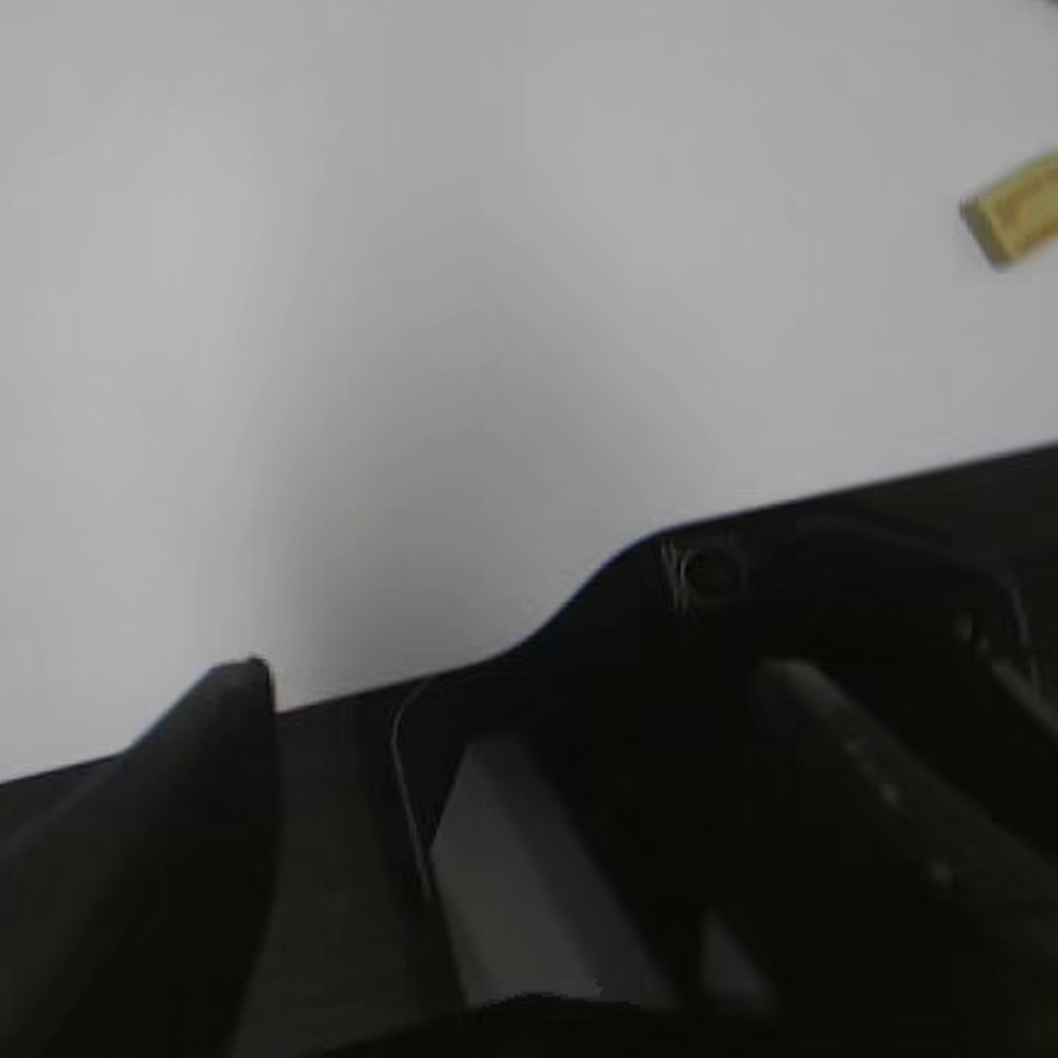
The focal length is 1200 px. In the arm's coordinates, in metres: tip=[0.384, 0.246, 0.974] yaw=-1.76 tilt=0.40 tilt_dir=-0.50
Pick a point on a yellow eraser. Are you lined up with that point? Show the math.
Yellow eraser: pixel (1039, 202)
Spot straight below the gripper: (399, 570)
Error right in the image: about 0.173 m
Error up in the image: about 0.100 m
Image right, in the arm's axes = (cos(yaw), sin(yaw)) = (cos(-1.76), sin(-1.76)) = (-0.188, -0.982)
Image up, in the arm's axes = (-sin(yaw), cos(yaw)) = (0.982, -0.188)
Move = error right * image right + error up * image up = 0.173 * (-0.188, -0.982) + 0.100 * (0.982, -0.188) = (0.066, -0.189) m
New position = tip + move = (0.384, 0.246) + (0.066, -0.189) = (0.450, 0.057) m
Length of the move = sqrt(0.066^2 + (-0.189)^2) = 0.200 m
Lined up (within 0.02 m)? 0.200 >= 0.02, so no
